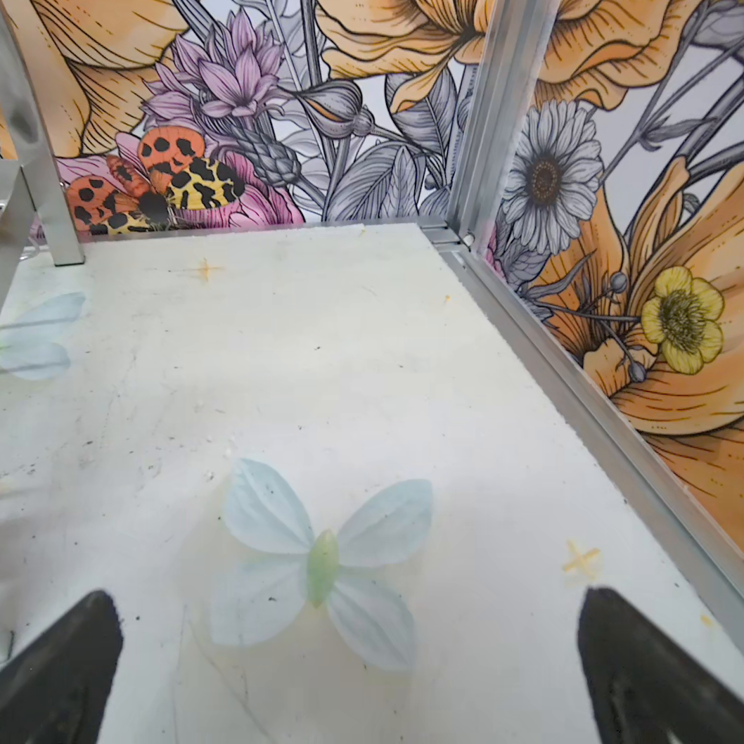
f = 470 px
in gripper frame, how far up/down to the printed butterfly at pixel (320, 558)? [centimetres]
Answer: 9.0 down
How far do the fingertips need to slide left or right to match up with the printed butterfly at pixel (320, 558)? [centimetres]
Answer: 1.1 left
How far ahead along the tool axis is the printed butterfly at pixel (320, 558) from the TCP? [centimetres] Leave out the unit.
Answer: 9.0
